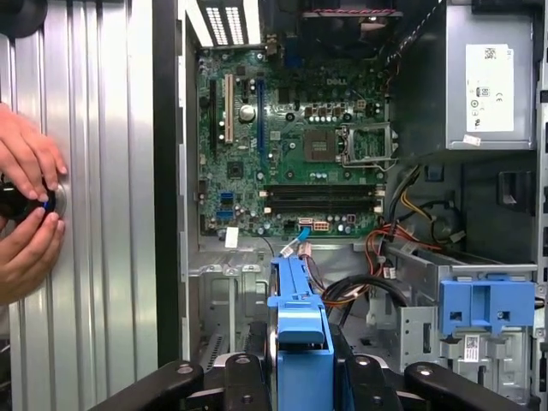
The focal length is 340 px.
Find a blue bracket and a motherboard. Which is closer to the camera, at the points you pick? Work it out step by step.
Blue bracket: at (490, 304), depth ≈ 29.4 cm
Motherboard: at (297, 141), depth ≈ 44.1 cm
Depths: 29.4 < 44.1
Answer: blue bracket
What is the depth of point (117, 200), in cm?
46.3
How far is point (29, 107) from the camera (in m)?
0.455
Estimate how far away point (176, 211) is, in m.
0.290
